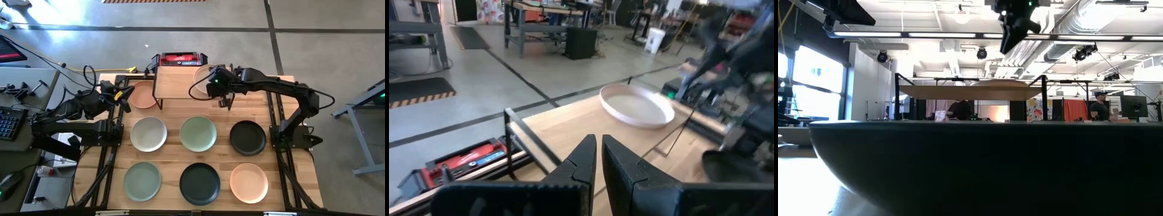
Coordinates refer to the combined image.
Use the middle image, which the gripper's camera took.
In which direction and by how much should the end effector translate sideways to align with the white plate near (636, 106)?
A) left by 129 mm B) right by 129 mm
B) right by 129 mm
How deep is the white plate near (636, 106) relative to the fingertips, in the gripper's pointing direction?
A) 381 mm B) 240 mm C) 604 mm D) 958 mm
A) 381 mm
